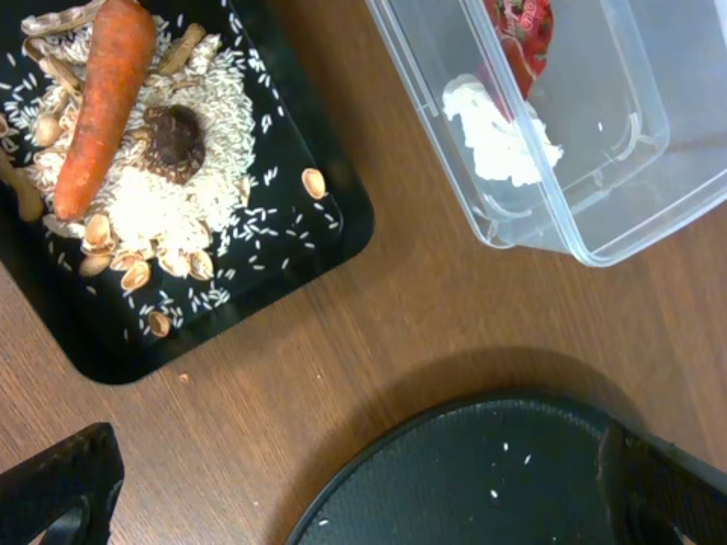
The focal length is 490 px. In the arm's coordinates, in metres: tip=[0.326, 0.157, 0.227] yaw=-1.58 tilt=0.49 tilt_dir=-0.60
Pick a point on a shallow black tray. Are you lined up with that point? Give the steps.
Shallow black tray: pixel (91, 320)
Where the gripper would land: (262, 308)
Gap right in the picture ≈ -0.099 m
Gap up in the picture ≈ -0.007 m
Picture right, in the arm's axes = (cos(yaw), sin(yaw)) = (cos(-1.58), sin(-1.58)) = (-0.009, -1.000)
Picture up, in the arm's axes = (-sin(yaw), cos(yaw)) = (1.000, -0.009)
Move = gap right × picture right + gap up × picture up = -0.099 × (-0.009, -1.000) + (-0.007) × (1.000, -0.009) = (-0.006, 0.099) m
Goal = tip + move = (0.326, 0.157) + (-0.006, 0.099) = (0.320, 0.256) m
Distance to move = √((-0.006)² + 0.099²) = 0.099 m
Lined up (within 0.02 m)? 0.099 ≥ 0.02, so no
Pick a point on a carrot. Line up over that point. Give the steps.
Carrot: pixel (124, 31)
Where the gripper would land: (262, 308)
Gap right in the picture ≈ -0.073 m
Gap up in the picture ≈ 0.151 m
Picture right, in the arm's axes = (cos(yaw), sin(yaw)) = (cos(-1.58), sin(-1.58)) = (-0.009, -1.000)
Picture up, in the arm's axes = (-sin(yaw), cos(yaw)) = (1.000, -0.009)
Move = gap right × picture right + gap up × picture up = -0.073 × (-0.009, -1.000) + 0.151 × (1.000, -0.009) = (0.152, 0.072) m
Goal = tip + move = (0.326, 0.157) + (0.152, 0.072) = (0.478, 0.229) m
Distance to move = √(0.152² + 0.072²) = 0.168 m
Already lined up (within 0.02 m)? 0.168 ≥ 0.02, so no
